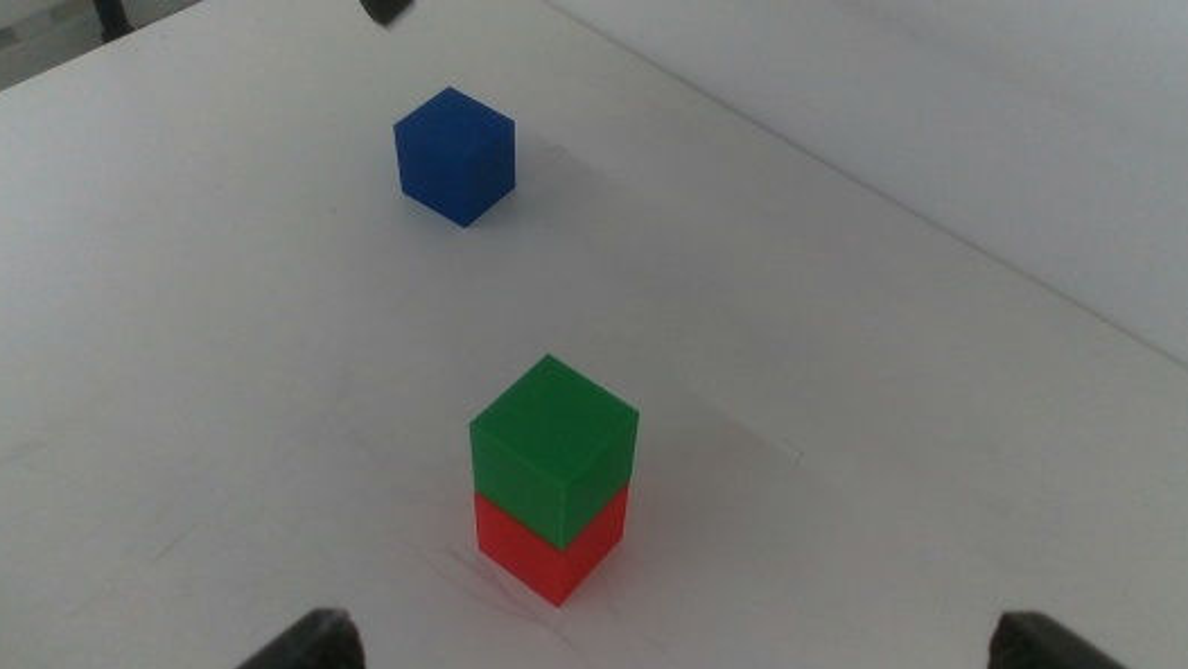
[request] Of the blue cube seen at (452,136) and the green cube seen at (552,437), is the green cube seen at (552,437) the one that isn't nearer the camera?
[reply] no
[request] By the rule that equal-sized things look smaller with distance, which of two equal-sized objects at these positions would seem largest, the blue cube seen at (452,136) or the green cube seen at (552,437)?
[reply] the green cube
